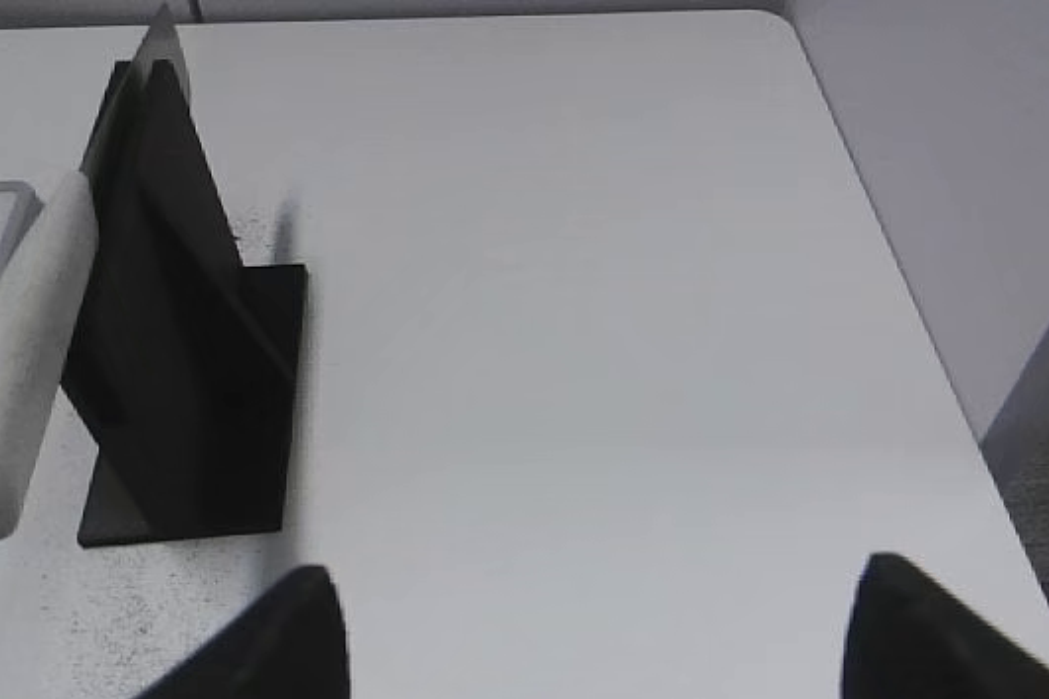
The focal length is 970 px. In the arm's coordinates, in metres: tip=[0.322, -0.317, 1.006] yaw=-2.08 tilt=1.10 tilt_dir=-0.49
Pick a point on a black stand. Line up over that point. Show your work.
Black stand: pixel (180, 374)
Spot straight below the gripper: below the picture
Offset right in the picture ≈ -0.164 m
Offset up in the picture ≈ 0.203 m
Picture right, in the arm's axes = (cos(yaw), sin(yaw)) = (cos(-2.08), sin(-2.08)) = (-0.487, -0.873)
Picture up, in the arm's axes = (-sin(yaw), cos(yaw)) = (0.873, -0.487)
Move = offset right × picture right + offset up × picture up = -0.164 × (-0.487, -0.873) + 0.203 × (0.873, -0.487) = (0.257, 0.044) m
Target = tip + move = (0.322, -0.317) + (0.257, 0.044) = (0.579, -0.273) m
Distance to move = √(0.257² + 0.044²) = 0.261 m
Already lined up (within 0.02 m)? 0.261 ≥ 0.02, so no
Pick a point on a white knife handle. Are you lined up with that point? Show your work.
White knife handle: pixel (26, 320)
Spot straight below the gripper: below the picture
Offset right in the picture ≈ -0.158 m
Offset up in the picture ≈ 0.141 m
Picture right, in the arm's axes = (cos(yaw), sin(yaw)) = (cos(-2.08), sin(-2.08)) = (-0.487, -0.873)
Picture up, in the arm's axes = (-sin(yaw), cos(yaw)) = (0.873, -0.487)
Move = offset right × picture right + offset up × picture up = -0.158 × (-0.487, -0.873) + 0.141 × (0.873, -0.487) = (0.200, 0.069) m
Target = tip + move = (0.322, -0.317) + (0.200, 0.069) = (0.522, -0.248) m
Distance to move = √(0.200² + 0.069²) = 0.212 m
Lined up (within 0.02 m)? 0.212 ≥ 0.02, so no
